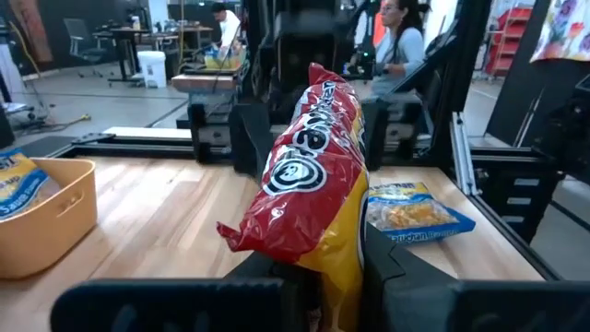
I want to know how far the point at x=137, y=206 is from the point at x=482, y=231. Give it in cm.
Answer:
49.4 cm
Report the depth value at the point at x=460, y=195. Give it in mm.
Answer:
497 mm
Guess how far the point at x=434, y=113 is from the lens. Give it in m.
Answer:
0.551 m
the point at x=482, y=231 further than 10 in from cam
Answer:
yes
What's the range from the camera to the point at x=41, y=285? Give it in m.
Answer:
0.303 m
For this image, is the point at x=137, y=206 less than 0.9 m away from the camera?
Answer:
yes
